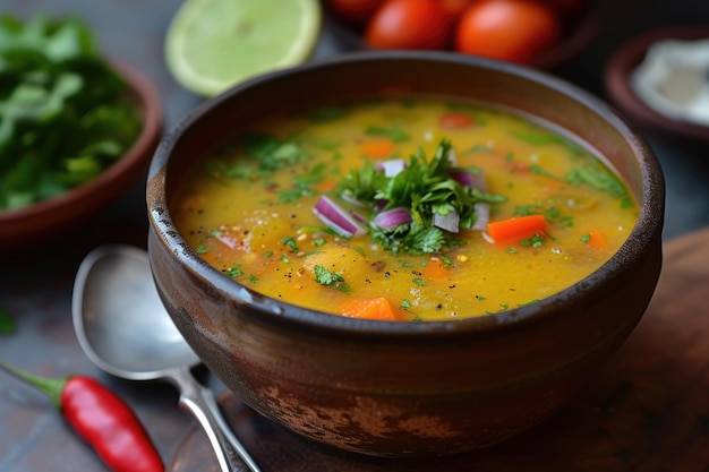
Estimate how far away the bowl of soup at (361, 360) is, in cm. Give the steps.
Edge pixels: (149, 253), (660, 253)
Real size: about 14.4 cm
Size in the image = 660 - 149 = 511 px
Focal length: about 1290 px
Depth = focal length * real size / size in the image = 1290 * 14.4 / 511 = 36.4 cm
